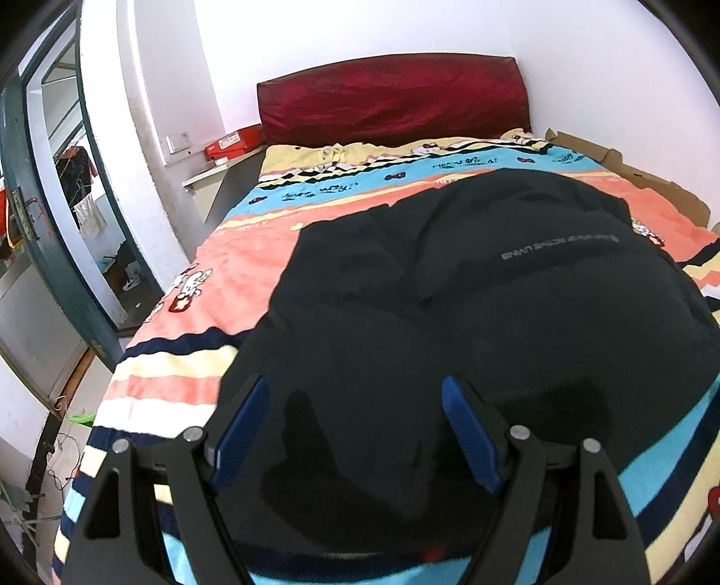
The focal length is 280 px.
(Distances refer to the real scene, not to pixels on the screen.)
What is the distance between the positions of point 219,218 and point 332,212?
0.805 meters

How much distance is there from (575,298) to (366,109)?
4.540ft

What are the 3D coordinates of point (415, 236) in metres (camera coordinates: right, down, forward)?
(0.048, -0.054, 0.217)

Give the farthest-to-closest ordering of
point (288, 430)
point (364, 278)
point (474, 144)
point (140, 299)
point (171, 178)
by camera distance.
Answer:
point (140, 299), point (474, 144), point (171, 178), point (364, 278), point (288, 430)

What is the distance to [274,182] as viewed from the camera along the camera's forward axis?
3.454ft

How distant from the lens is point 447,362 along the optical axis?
0.443 feet

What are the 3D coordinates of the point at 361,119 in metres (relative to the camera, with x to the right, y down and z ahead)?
(0.027, -0.908, 1.154)

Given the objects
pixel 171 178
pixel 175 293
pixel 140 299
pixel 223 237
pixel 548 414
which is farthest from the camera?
pixel 140 299

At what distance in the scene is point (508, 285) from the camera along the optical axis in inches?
5.84

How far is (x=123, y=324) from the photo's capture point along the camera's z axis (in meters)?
1.458

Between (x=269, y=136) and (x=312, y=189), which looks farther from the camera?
(x=269, y=136)

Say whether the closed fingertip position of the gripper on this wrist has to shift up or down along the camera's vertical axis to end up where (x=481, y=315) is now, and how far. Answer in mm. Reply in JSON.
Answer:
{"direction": "up", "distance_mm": 28}

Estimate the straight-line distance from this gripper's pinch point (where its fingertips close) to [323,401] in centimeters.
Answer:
2.5

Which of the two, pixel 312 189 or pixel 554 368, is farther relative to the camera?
pixel 312 189

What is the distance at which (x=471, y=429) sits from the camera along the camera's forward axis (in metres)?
0.078

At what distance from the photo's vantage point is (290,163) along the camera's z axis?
1.159 m

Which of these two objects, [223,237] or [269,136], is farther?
[269,136]

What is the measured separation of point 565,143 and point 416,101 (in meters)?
0.786

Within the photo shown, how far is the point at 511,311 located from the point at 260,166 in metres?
1.423

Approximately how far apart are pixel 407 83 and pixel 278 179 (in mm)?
818

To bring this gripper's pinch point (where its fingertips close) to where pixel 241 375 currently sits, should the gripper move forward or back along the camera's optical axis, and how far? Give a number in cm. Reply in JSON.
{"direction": "forward", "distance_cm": 3.2}

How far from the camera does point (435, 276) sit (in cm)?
17.9

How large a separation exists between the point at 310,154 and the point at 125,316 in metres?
1.738

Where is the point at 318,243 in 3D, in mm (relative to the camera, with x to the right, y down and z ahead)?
(-35, -55, 253)

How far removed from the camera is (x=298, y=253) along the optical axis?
25.6 centimetres

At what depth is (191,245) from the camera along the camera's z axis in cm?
105.6

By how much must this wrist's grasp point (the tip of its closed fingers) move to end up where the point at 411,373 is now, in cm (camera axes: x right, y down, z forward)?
(2.9, 0.2, 0.5)
